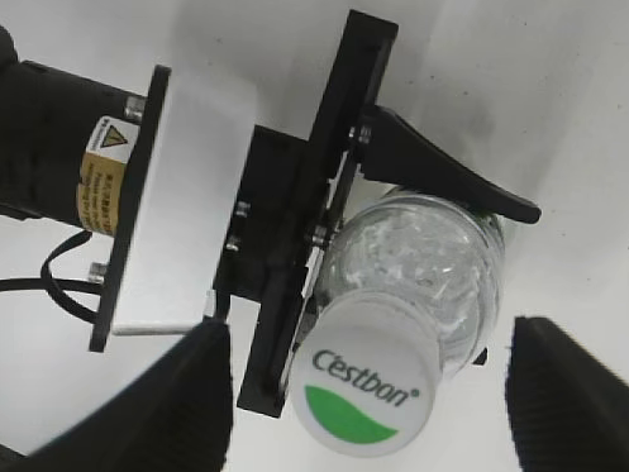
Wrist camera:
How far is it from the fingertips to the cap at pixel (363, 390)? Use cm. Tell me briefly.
The cap at pixel (363, 390) is located 0.6 cm from the end effector's fingertips.

